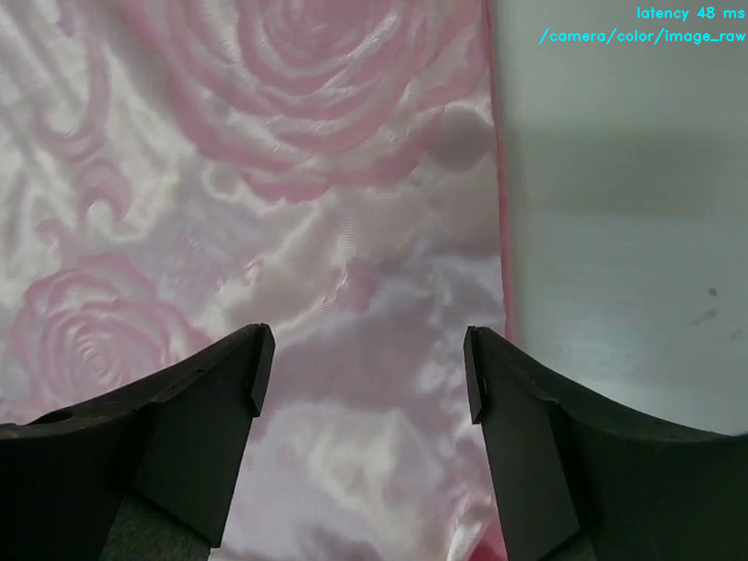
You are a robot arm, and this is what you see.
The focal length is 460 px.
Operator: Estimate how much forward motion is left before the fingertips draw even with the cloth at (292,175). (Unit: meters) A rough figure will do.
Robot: Still 0.09 m.
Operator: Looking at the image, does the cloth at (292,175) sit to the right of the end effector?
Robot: No
